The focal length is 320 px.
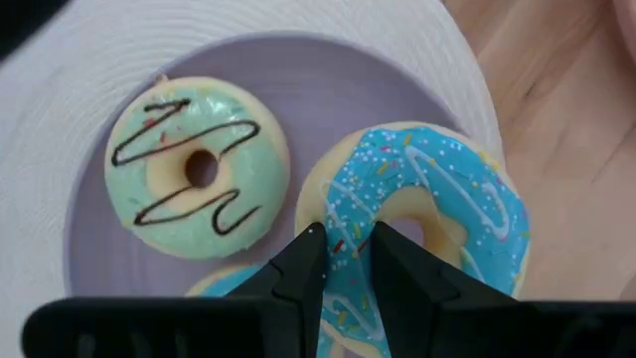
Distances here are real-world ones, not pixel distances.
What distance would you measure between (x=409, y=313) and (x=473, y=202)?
0.047 meters

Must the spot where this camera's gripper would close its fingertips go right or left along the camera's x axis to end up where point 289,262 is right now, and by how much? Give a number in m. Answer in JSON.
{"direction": "left", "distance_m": 0.017}

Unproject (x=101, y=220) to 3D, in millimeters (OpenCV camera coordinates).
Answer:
(-104, 18, 152)

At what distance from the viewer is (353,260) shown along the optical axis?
9.6cm

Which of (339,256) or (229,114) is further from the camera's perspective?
(229,114)

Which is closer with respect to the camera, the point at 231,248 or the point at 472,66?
the point at 231,248

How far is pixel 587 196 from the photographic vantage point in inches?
6.63

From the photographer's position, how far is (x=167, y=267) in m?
0.159

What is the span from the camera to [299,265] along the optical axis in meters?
0.073

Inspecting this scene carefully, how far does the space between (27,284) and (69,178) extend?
60 millimetres

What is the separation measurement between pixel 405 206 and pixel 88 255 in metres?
0.146

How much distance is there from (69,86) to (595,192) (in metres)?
0.290

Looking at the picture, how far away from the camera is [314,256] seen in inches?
3.08

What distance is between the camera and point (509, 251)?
0.100 meters

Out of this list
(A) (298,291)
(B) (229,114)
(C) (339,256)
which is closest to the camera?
(A) (298,291)

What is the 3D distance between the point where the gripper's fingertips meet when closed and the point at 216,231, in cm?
6.1

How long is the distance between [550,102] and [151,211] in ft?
0.673

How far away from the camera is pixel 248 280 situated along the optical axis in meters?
0.066

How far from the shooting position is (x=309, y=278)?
0.221 ft

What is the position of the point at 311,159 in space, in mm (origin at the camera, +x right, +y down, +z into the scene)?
(-5, -12, 166)

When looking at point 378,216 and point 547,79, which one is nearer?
point 378,216

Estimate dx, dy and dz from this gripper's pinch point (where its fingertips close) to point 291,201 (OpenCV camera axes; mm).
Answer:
(-25, -9, 54)

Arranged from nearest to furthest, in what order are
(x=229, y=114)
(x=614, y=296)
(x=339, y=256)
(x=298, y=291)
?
(x=298, y=291)
(x=339, y=256)
(x=229, y=114)
(x=614, y=296)

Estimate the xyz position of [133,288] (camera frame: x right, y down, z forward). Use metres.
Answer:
(-0.090, 0.051, 0.154)

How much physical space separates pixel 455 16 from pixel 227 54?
0.127 m

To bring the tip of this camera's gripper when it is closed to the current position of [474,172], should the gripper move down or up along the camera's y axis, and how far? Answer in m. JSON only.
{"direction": "up", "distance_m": 0.022}

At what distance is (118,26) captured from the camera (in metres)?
0.177
